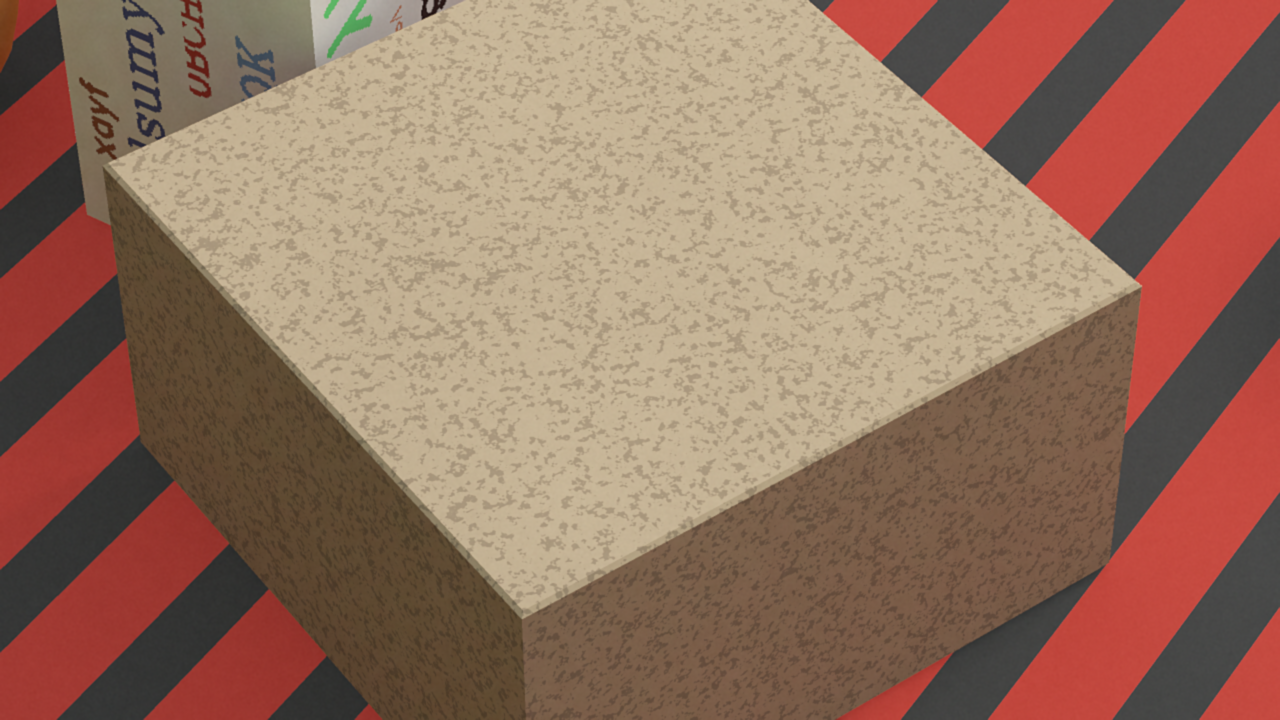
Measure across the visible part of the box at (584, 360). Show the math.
Real size ≈ 18.4 cm
Endpoints: (129, 360), (1132, 360)
Apparent size = 1132 - 129 = 1003 px
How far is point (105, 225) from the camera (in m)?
0.780
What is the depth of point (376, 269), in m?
0.667
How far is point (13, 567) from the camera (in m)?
0.715
